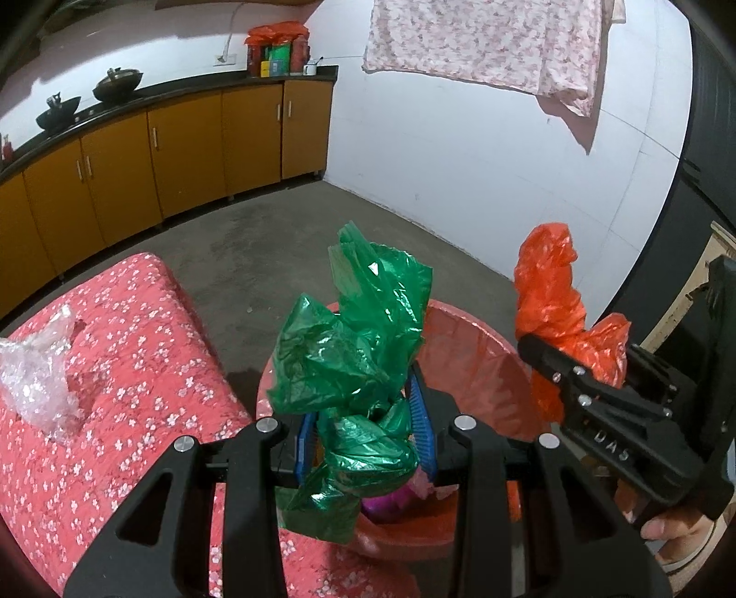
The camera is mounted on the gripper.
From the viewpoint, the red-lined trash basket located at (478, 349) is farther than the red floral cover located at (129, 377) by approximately 115 millimetres.
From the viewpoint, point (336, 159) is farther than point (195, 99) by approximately 788 millimetres.
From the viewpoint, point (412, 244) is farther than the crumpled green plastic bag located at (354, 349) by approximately 1291 millimetres.
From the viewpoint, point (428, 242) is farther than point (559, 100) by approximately 717 millimetres.
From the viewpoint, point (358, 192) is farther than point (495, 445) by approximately 1678 millimetres.
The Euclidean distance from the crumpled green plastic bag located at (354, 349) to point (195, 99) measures 1578 millimetres.
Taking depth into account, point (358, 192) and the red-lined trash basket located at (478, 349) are 1624 millimetres apart.
